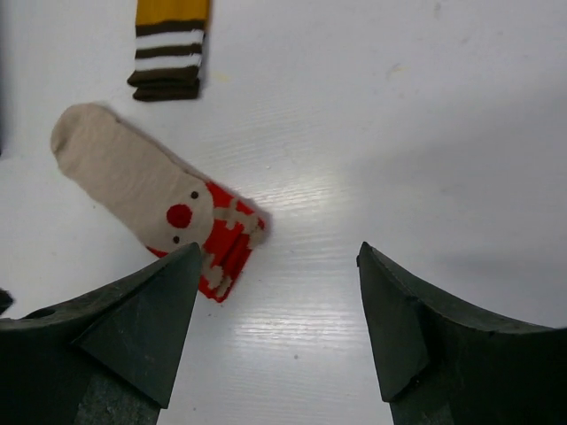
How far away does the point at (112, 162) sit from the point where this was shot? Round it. 34 cm
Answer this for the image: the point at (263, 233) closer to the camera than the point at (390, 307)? no
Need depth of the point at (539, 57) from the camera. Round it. 21 cm
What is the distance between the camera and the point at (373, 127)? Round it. 25 cm
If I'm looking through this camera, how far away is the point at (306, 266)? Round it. 26 cm
